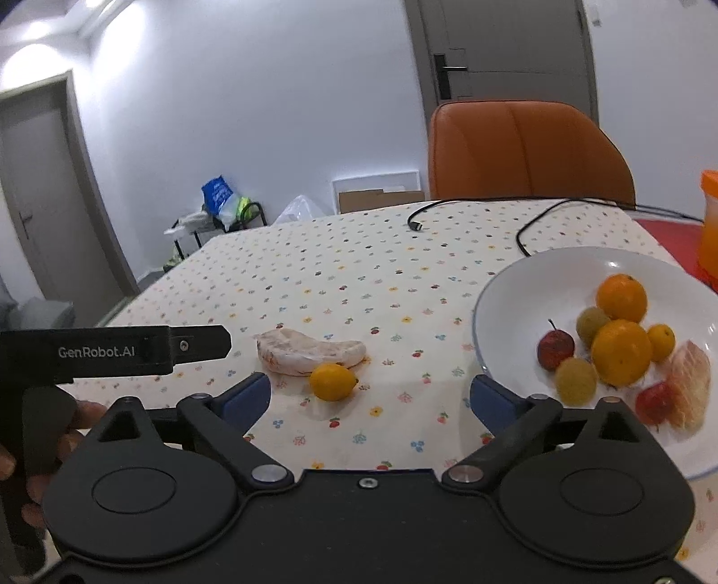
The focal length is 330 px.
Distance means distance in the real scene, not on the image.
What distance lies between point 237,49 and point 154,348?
1.975m

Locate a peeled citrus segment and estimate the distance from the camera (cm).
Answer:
(310,355), 22.1 cm

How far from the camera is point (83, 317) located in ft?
6.161

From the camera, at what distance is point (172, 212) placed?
6.727 feet

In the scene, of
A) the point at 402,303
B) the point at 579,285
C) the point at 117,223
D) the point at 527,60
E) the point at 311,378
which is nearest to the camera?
the point at 311,378

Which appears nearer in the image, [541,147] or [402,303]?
[402,303]

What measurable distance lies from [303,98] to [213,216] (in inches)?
34.96

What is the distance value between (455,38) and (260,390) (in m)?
1.684

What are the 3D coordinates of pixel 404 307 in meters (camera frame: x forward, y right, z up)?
(0.279, 0.030, -0.007)

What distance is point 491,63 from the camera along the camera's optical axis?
1.201 meters

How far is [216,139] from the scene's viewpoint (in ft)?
5.571

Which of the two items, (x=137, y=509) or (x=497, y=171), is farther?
(x=497, y=171)

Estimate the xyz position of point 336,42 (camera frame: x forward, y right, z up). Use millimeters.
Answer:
(1300, -161, 1259)

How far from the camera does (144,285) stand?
234.7 cm

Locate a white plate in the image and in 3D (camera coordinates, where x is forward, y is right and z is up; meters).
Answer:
(503, 297), at (0.215, 0.091, 0.001)

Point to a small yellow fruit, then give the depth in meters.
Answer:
(333,382), 0.202 meters

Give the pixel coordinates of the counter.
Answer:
(359, 279)

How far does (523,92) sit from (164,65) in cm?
210.8

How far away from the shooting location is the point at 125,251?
2197 mm

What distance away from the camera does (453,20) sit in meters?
1.119

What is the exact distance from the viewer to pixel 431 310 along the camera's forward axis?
0.879 ft
